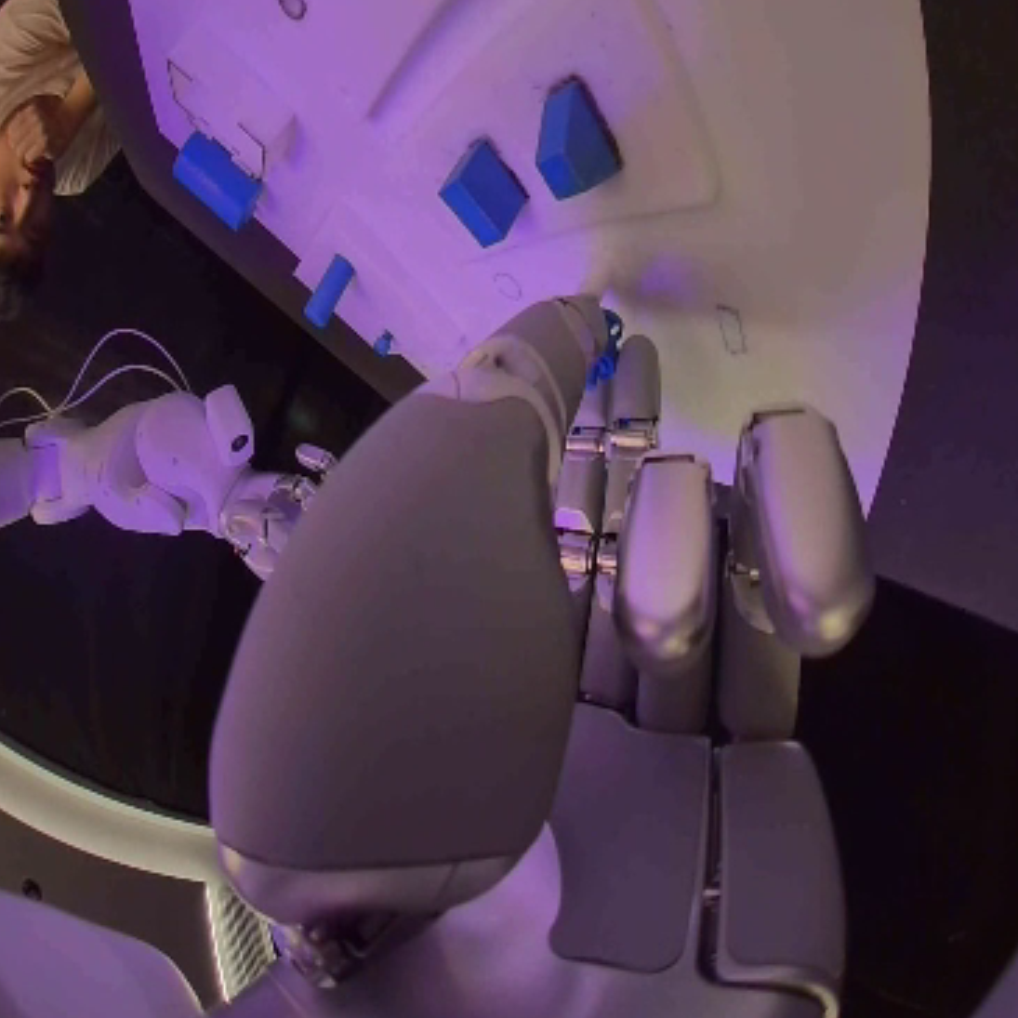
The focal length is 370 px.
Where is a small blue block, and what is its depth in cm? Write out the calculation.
Pixel: (481, 193)
Edge pixels: (459, 163), (511, 225)
Size in the image = √((511 - 459)² + (225 - 163)²) = 81 px
Actual size ≈ 2.2 cm
Depth = focal length · actual size / size in the image = 370 · 2.2 / 81 = 10.0 cm
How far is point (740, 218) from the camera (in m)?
0.080
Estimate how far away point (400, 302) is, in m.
0.233
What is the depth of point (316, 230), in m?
0.228
